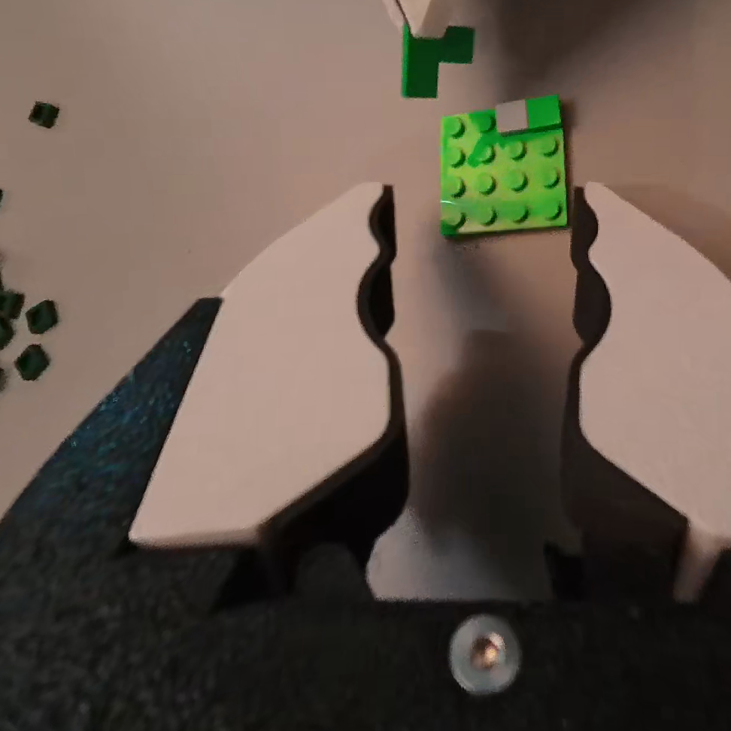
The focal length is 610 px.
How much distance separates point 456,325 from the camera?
5.91 inches

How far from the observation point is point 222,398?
8.4 centimetres

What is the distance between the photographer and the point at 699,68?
121 mm

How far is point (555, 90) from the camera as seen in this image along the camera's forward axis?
0.137 metres

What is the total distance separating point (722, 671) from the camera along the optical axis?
0.051 meters

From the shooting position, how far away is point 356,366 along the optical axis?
0.085m

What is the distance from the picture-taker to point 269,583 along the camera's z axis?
2.95 inches

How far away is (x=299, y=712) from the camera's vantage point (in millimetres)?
55

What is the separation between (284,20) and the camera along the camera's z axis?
0.579ft
